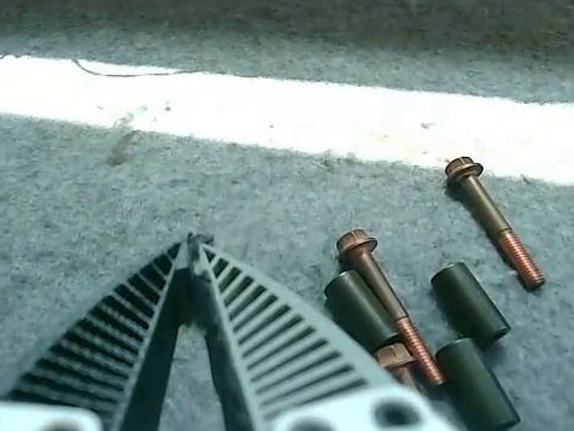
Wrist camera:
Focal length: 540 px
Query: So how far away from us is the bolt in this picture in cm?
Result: approximately 24.3 centimeters
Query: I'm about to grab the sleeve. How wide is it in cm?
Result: approximately 2.0 centimeters
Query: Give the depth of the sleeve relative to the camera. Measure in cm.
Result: approximately 23.8 centimeters
